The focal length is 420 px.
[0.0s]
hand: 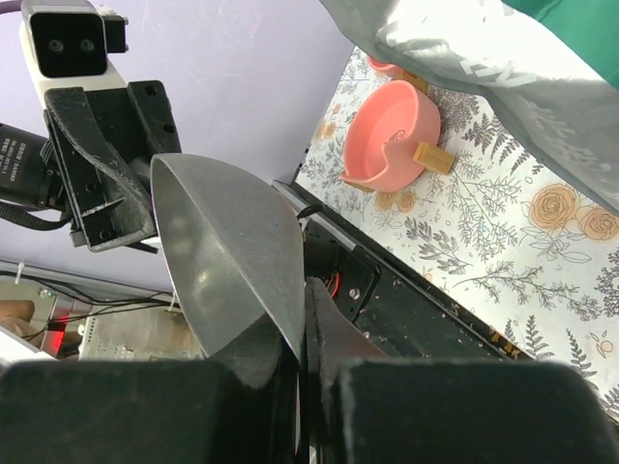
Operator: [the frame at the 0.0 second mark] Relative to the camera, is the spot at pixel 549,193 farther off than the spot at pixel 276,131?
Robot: no
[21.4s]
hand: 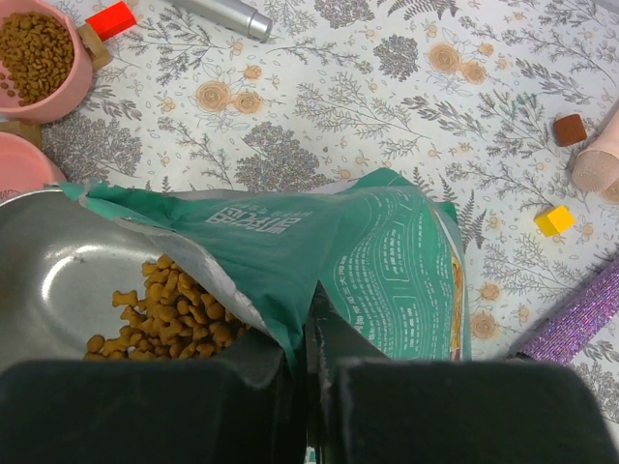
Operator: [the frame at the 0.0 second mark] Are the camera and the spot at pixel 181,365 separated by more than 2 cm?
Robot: yes
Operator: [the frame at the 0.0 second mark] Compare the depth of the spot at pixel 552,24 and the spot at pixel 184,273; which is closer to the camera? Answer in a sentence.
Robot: From the camera's viewpoint, the closer of the spot at pixel 552,24 and the spot at pixel 184,273 is the spot at pixel 552,24.
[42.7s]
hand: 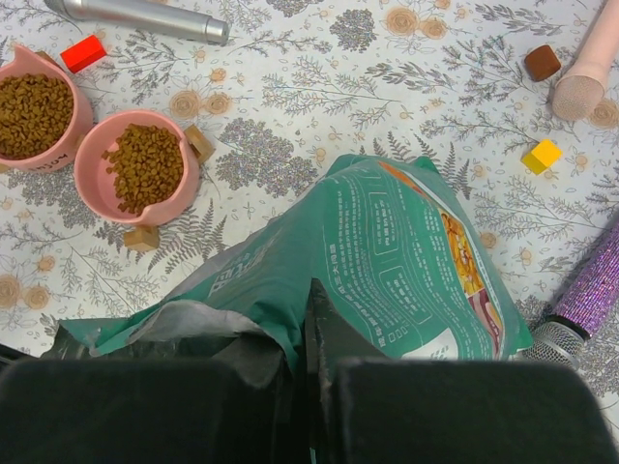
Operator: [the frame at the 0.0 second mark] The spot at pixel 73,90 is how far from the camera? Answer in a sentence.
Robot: The depth of the spot at pixel 73,90 is 25.2 cm.
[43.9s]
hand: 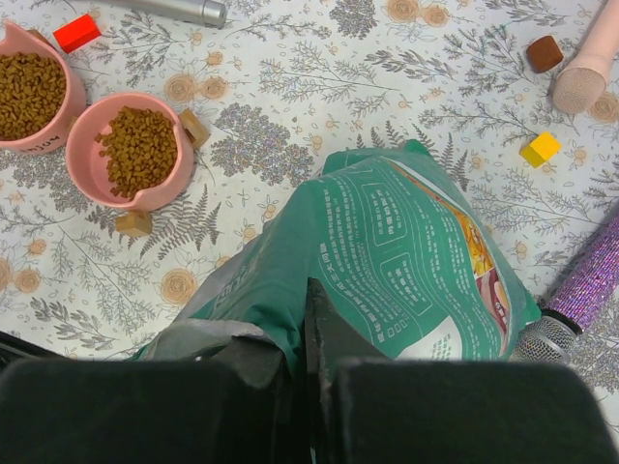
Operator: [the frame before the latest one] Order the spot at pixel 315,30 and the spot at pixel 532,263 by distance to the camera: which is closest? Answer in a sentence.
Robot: Between the spot at pixel 315,30 and the spot at pixel 532,263, the one that comes first in depth is the spot at pixel 532,263.
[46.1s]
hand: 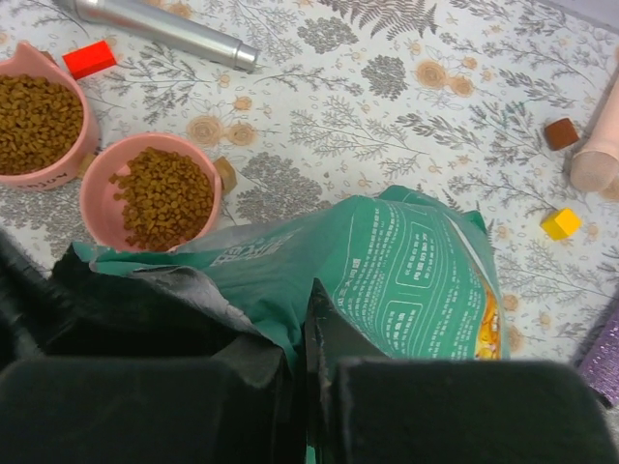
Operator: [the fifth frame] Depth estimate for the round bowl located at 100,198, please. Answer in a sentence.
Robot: Along the camera's viewing axis, the round bowl located at 100,198 is 40.4 cm out.
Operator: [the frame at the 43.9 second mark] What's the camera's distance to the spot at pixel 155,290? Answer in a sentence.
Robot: The spot at pixel 155,290 is at a depth of 46.2 cm.
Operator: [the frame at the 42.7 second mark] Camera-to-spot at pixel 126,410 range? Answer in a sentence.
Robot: The image puts the spot at pixel 126,410 at a depth of 3.1 cm.
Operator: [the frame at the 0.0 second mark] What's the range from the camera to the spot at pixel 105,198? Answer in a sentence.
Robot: The spot at pixel 105,198 sits 25.7 cm from the camera.
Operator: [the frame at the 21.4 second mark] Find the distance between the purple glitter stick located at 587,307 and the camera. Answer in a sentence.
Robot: The camera sees the purple glitter stick located at 587,307 at a depth of 44.3 cm.
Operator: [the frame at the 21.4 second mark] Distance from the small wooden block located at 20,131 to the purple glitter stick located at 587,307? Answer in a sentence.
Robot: A string stretched from the purple glitter stick located at 587,307 to the small wooden block located at 20,131 would measure 62.1 cm.
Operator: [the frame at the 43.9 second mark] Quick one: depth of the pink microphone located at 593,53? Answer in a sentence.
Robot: The pink microphone located at 593,53 is at a depth of 45.4 cm.
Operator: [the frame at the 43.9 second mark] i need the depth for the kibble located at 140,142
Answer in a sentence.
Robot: Relative to the camera, the kibble located at 140,142 sits at a depth of 45.1 cm.
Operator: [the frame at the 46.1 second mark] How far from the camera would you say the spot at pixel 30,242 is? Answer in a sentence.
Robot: The estimated depth of the spot at pixel 30,242 from the camera is 41.6 cm.
